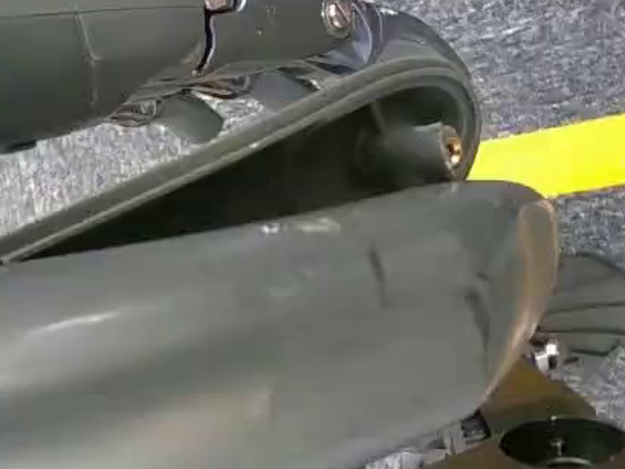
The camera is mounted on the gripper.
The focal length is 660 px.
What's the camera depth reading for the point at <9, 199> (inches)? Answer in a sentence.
The distance from the camera to the point at <9, 199> is 31.8 inches.

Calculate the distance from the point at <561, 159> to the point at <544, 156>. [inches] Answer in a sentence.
In the real scene, the point at <561, 159> and the point at <544, 156> are separated by 0.5 inches, point to point.

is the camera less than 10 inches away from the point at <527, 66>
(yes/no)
No

